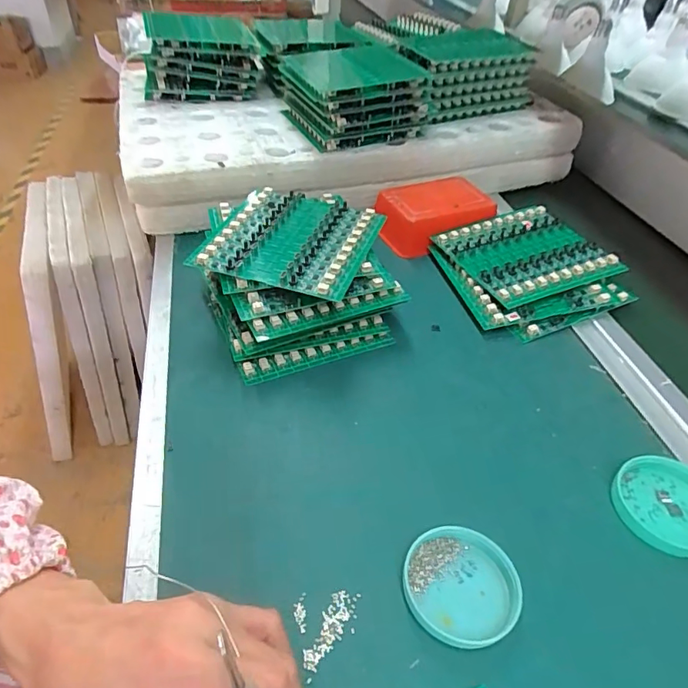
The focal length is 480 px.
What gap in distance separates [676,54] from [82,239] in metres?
1.24

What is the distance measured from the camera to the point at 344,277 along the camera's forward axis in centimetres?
38.5

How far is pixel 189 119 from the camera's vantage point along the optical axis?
614 millimetres

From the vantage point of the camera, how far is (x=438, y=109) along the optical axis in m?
0.63

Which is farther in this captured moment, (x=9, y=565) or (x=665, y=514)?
(x=665, y=514)

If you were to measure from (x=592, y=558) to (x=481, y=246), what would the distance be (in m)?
0.32

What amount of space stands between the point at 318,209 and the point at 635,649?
15.79 inches

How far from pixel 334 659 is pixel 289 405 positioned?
17.9cm

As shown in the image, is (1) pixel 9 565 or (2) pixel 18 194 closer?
(1) pixel 9 565

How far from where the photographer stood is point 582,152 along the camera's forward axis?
662 millimetres

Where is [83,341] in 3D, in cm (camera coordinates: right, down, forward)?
(-52.6, -0.5, 93.9)

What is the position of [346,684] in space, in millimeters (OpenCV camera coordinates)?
(1, 179, 246)

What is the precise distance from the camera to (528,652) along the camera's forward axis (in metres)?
0.26

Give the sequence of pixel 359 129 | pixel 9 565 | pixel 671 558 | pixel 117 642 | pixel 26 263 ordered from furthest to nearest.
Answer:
pixel 26 263 > pixel 359 129 > pixel 671 558 > pixel 9 565 > pixel 117 642

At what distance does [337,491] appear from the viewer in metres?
0.33

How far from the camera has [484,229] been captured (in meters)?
0.54

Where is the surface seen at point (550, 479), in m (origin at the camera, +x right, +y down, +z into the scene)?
(0.143, 0.095, 0.343)

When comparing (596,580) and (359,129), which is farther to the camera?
(359,129)

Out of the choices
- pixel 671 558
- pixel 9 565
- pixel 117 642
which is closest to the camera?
pixel 117 642

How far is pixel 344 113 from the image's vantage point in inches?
21.61

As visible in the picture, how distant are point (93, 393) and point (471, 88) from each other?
0.95m

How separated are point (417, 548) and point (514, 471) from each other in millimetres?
98

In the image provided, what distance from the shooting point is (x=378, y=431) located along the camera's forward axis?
1.210ft
